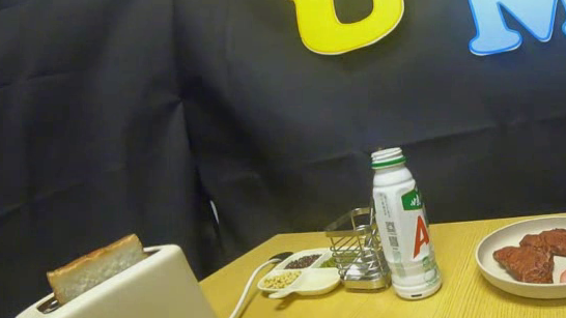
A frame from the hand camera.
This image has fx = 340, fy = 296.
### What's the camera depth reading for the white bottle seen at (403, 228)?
roughly 35.2 cm

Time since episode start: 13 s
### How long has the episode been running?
13 seconds

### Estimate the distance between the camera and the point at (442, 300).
roughly 32.5 cm

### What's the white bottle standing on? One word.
Table

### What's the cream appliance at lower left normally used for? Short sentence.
It's used for toasting slices of bread.

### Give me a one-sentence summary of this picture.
A toaster with bread in it, a sectioned dish, a metal wire rack, a white bottle and a plate of brownish-red food sit in front of a black cloth backdrop.

